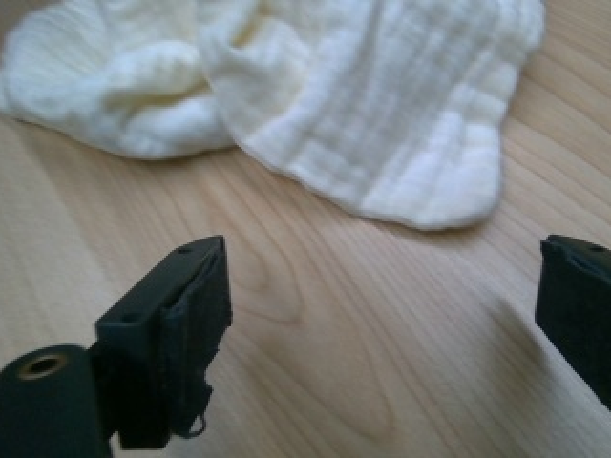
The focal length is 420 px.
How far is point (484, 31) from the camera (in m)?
0.133
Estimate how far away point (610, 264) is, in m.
0.073
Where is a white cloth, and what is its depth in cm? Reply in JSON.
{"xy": [359, 94], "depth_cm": 12.6}
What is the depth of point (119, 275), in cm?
12.1
